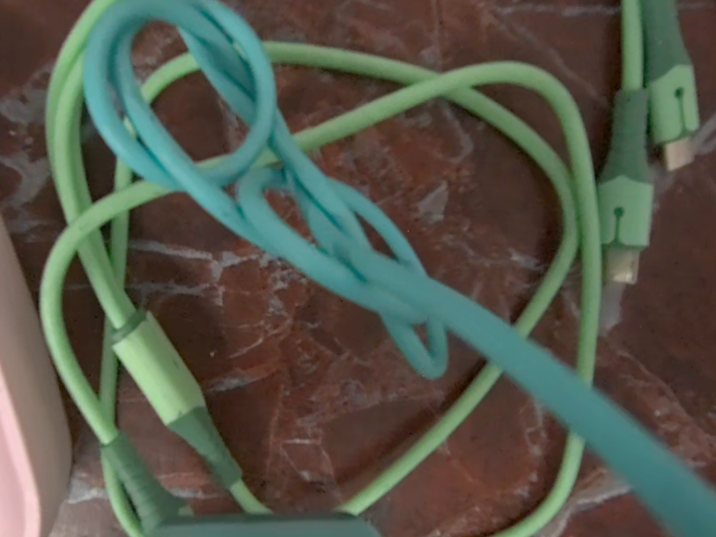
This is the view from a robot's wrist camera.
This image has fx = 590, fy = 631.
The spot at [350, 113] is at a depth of 12.9 centimetres.
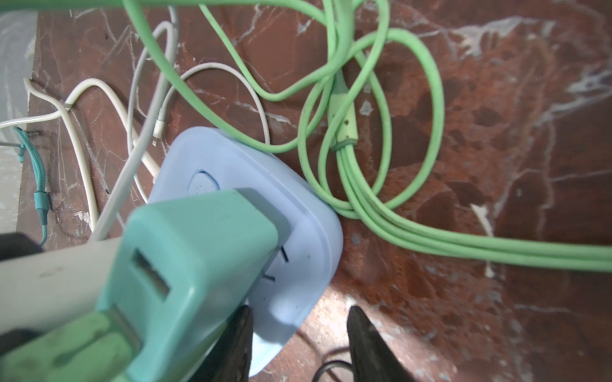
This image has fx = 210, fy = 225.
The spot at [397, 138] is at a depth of 9.6 centimetres.
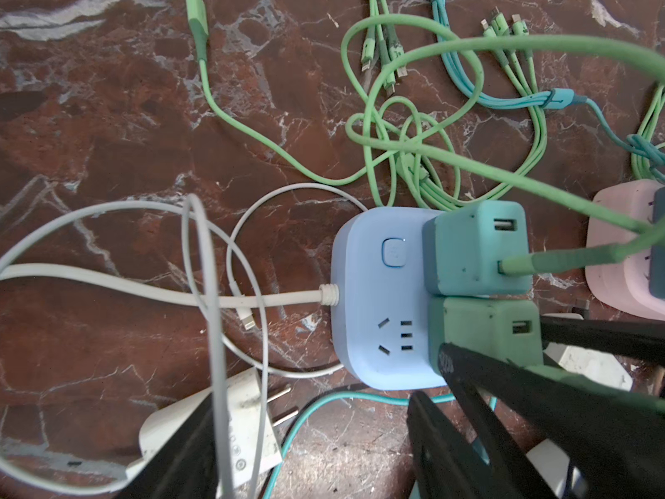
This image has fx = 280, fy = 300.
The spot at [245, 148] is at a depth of 17.9 centimetres.
